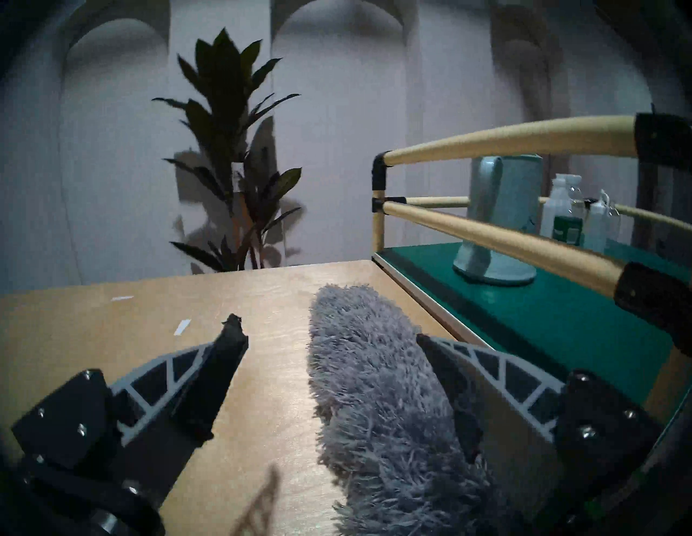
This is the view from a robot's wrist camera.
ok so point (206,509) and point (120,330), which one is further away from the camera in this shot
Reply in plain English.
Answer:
Point (120,330).
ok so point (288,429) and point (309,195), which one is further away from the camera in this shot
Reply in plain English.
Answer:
Point (309,195).
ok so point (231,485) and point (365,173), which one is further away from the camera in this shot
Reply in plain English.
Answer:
Point (365,173).
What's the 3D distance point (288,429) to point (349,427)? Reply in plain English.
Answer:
Approximately 2.6 inches.
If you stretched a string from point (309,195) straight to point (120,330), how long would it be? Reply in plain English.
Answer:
approx 51.3 inches
